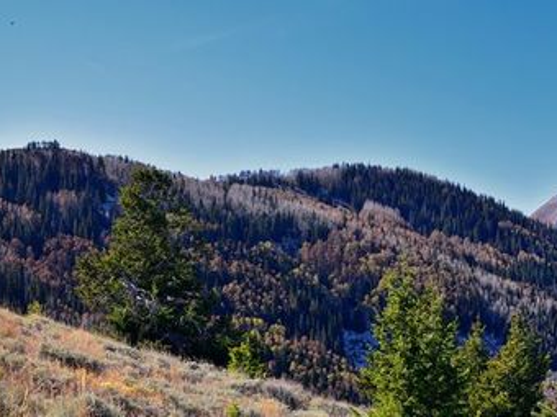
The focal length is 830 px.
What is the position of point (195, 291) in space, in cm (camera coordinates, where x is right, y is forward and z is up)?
(-368, 3705, -371)

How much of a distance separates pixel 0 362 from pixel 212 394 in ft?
20.3

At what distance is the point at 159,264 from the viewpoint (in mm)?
36303

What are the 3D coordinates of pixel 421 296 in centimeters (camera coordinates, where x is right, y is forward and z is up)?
(518, 3003, -319)

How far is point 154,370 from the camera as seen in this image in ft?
74.7

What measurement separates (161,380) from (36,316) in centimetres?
1249

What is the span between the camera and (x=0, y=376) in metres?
13.8

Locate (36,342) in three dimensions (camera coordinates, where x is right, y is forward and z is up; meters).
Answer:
(-6.11, 21.09, -3.40)

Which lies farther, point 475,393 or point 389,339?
point 475,393

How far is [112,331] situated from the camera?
118 ft

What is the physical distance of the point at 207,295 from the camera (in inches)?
1500

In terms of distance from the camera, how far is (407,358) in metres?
27.1

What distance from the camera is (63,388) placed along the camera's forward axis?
46.3 ft

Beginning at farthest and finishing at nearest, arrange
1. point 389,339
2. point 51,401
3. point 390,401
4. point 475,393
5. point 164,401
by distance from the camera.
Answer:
point 475,393
point 389,339
point 390,401
point 164,401
point 51,401

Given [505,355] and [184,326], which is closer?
[184,326]

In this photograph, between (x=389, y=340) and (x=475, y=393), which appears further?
(x=475, y=393)

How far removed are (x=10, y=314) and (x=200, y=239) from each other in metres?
10.4

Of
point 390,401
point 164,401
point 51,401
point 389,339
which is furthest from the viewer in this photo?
point 389,339

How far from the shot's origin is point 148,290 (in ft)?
119

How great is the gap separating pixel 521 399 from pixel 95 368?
34664 mm

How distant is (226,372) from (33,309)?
1532 cm

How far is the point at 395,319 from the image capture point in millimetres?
28203

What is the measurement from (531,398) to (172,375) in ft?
104
